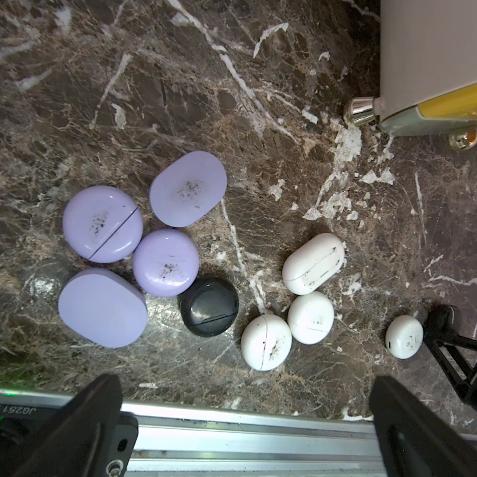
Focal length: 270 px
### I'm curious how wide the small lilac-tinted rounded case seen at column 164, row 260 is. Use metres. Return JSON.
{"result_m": 0.047}

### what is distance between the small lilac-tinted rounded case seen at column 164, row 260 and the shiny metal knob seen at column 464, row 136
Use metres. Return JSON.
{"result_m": 0.269}

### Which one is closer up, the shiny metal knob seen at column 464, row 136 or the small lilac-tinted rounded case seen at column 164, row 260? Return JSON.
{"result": "small lilac-tinted rounded case"}

